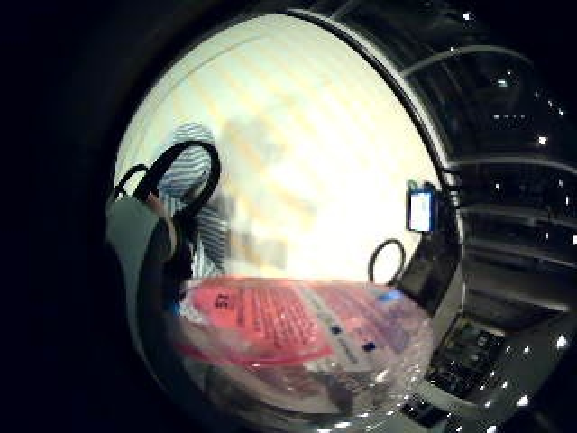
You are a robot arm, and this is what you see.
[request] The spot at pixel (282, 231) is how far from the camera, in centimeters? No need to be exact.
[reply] 25 cm
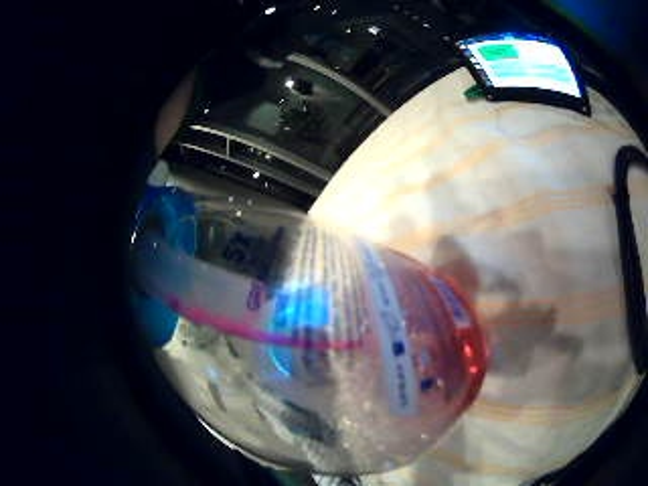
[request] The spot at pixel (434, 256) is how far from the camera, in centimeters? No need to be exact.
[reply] 13 cm
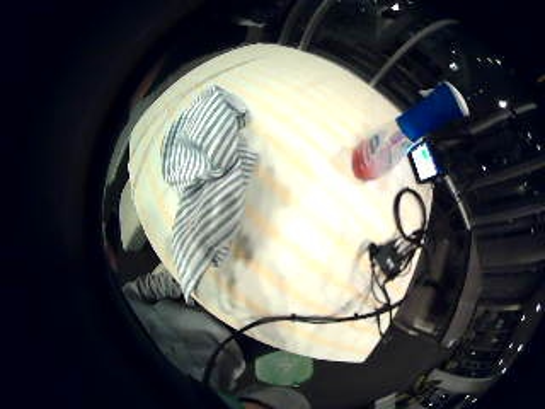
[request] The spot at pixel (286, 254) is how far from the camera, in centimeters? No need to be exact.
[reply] 23 cm
